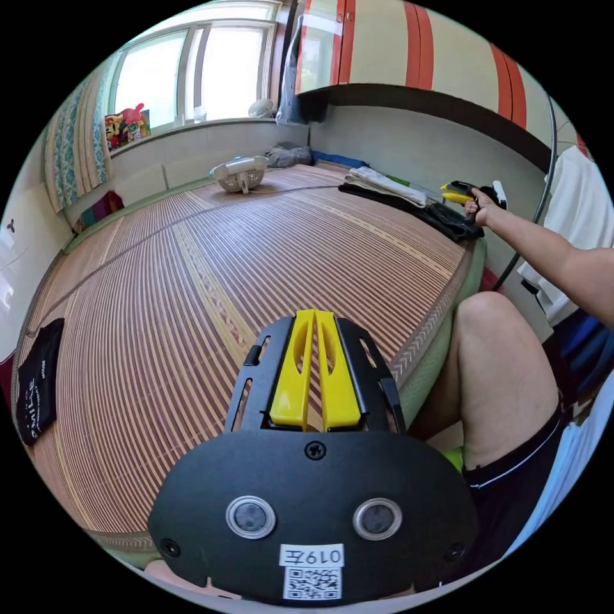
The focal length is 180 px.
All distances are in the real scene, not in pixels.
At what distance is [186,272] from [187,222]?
327 millimetres

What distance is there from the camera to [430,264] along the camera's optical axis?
1.394 feet

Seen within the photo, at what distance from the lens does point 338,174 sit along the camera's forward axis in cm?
117.1

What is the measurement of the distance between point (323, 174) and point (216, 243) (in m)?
1.197

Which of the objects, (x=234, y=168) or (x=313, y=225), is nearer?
(x=313, y=225)

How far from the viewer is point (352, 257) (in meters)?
0.401

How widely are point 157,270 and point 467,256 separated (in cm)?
96.7

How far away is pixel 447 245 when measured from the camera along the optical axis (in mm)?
523

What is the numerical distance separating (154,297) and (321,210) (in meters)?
0.572

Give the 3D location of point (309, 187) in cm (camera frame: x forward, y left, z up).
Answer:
(82.1, 0.2, 65.8)

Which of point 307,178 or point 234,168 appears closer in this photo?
point 234,168

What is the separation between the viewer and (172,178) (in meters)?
1.009

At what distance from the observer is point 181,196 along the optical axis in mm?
818

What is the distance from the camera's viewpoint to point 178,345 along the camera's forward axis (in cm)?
22.8

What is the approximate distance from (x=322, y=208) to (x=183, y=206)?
2.162 feet

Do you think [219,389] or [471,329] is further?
[471,329]

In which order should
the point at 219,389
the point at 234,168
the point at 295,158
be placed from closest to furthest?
the point at 219,389 < the point at 234,168 < the point at 295,158

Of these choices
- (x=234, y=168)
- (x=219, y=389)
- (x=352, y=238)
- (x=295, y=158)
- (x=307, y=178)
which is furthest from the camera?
(x=295, y=158)

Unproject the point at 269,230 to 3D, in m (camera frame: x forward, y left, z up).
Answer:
(0.458, 0.111, 0.225)

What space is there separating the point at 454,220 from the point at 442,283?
0.554m

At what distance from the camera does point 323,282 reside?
1.106ft

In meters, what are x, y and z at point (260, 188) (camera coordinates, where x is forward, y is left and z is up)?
(0.802, 0.262, 0.652)

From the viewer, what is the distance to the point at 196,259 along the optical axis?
356 mm
